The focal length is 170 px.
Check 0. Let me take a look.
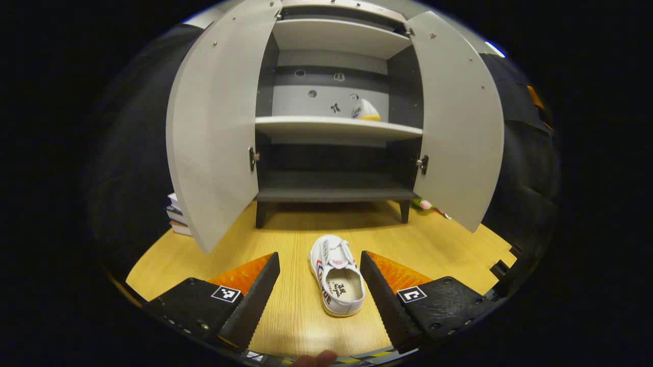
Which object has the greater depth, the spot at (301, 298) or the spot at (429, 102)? The spot at (429, 102)
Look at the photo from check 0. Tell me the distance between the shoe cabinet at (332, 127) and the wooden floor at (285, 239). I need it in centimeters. ~38.3 cm
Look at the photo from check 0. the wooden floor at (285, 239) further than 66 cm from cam No
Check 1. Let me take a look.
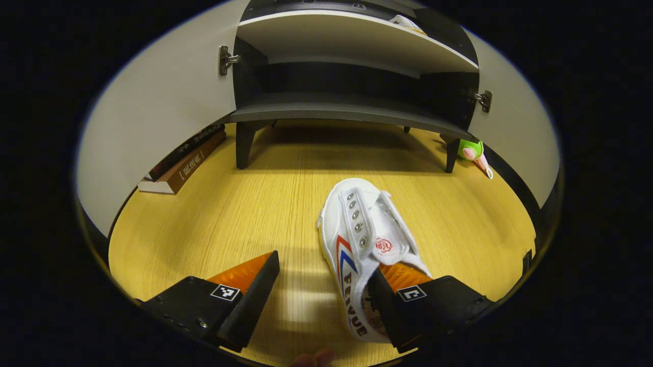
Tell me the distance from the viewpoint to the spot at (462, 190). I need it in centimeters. ~27.6 cm
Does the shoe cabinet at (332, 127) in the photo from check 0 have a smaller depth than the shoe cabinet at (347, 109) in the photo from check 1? No
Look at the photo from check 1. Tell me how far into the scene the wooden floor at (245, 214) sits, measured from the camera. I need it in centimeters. ~21.8 cm
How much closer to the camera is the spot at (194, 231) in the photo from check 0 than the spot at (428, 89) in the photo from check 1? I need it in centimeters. 18.9 cm
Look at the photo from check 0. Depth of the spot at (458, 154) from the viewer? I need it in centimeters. ~29.5 cm
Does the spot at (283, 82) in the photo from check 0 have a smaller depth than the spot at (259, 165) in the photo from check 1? No
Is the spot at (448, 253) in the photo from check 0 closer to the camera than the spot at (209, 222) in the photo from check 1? No
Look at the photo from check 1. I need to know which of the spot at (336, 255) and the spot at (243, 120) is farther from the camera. The spot at (243, 120)
